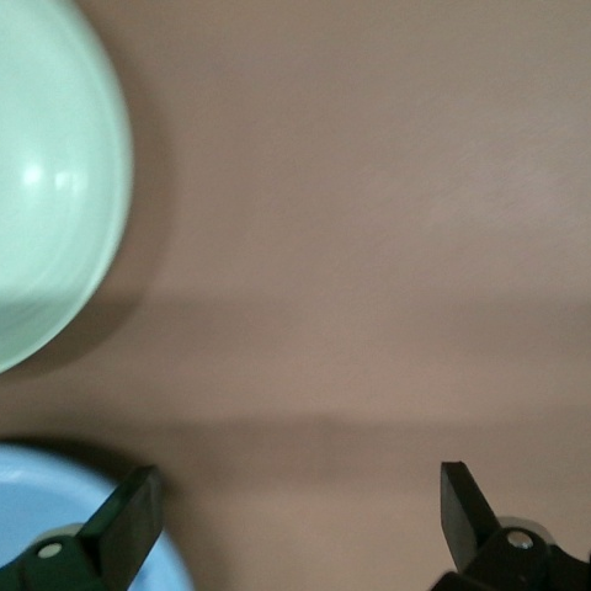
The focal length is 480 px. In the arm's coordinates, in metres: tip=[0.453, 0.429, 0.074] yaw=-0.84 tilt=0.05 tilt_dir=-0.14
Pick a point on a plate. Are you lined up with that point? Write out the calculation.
Plate: pixel (33, 142)
Going straight down, the gripper lands at: (305, 399)
Gap right in the image: about -0.126 m
Gap up in the image: about 0.129 m
Image right, in the arm's axes = (cos(yaw), sin(yaw)) = (cos(-0.84), sin(-0.84)) = (0.667, -0.745)
Image up, in the arm's axes = (-sin(yaw), cos(yaw)) = (0.745, 0.667)
Move = gap right * image right + gap up * image up = -0.126 * (0.667, -0.745) + 0.129 * (0.745, 0.667) = (0.012, 0.180) m
New position = tip + move = (0.453, 0.429) + (0.012, 0.180) = (0.465, 0.609) m
Length of the move = sqrt(0.012^2 + 0.180^2) = 0.180 m
Lined up (within 0.02 m)? 0.180 >= 0.02, so no
